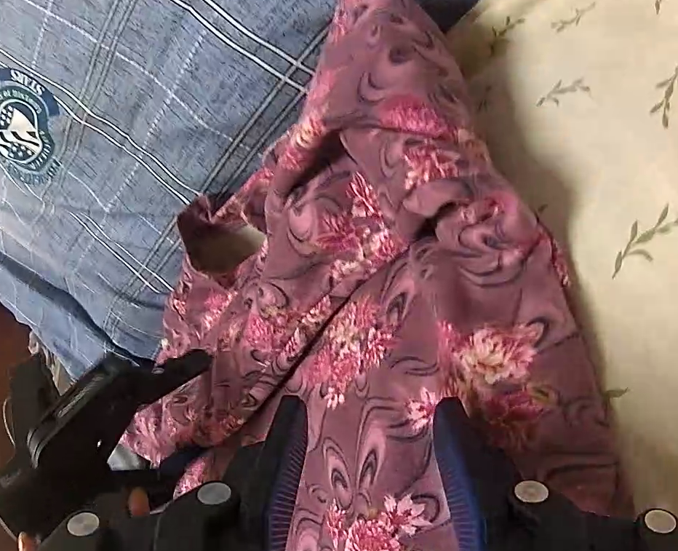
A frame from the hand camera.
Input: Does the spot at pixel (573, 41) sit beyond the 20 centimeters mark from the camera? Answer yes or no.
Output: No
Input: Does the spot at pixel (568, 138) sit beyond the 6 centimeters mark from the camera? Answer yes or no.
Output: Yes
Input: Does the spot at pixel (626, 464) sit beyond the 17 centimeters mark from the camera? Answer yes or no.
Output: No
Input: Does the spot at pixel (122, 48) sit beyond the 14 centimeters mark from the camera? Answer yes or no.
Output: Yes
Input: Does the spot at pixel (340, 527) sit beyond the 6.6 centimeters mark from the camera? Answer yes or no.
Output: Yes
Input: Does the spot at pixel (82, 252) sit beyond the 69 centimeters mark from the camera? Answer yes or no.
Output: No
